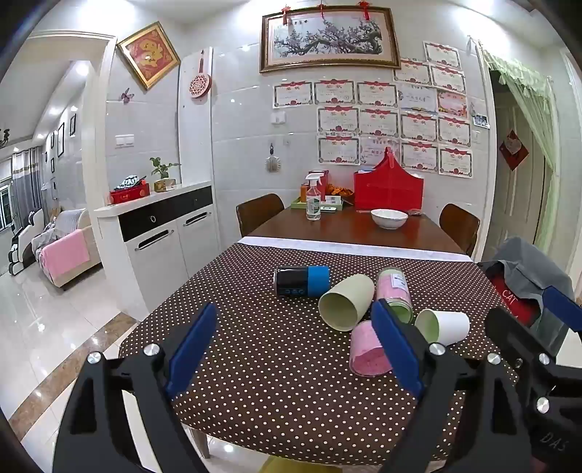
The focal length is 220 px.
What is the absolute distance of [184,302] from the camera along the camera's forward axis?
45.6 centimetres

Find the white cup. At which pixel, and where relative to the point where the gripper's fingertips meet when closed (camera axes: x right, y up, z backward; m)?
[443,325], offset (0.234, -0.092, -0.142)

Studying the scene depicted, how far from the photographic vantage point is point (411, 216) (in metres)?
1.103

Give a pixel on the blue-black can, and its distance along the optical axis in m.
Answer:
[302, 280], 0.450 m

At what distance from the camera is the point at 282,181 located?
154.8 centimetres

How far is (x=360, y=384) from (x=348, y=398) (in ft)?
0.106

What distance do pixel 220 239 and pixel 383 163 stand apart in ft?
4.596

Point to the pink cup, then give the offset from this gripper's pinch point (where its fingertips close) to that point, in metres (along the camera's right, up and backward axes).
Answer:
(367, 351), offset (0.101, -0.110, -0.136)

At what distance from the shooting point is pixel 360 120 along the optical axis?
1252 millimetres

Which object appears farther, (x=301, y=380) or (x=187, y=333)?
(x=301, y=380)

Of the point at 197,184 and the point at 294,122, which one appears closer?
the point at 294,122

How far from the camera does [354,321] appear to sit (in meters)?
0.379

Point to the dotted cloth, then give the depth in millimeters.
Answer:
(276, 364), 311 millimeters

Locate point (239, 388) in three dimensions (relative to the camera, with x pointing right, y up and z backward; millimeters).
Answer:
(-77, -205, -264)

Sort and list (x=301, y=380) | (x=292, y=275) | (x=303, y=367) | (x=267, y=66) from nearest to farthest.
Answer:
(x=301, y=380), (x=303, y=367), (x=292, y=275), (x=267, y=66)

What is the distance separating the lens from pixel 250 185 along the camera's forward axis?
162.2 centimetres

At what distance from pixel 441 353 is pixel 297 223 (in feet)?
3.109

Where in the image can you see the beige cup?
[347, 302]

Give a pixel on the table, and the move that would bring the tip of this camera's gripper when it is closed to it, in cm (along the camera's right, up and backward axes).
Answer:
(345, 227), offset (22.6, 10.7, -81.1)

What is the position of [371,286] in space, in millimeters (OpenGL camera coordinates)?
(150, -82, -407)

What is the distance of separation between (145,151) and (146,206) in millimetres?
573

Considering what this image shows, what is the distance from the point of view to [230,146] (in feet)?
5.095

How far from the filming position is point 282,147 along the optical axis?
145.8cm
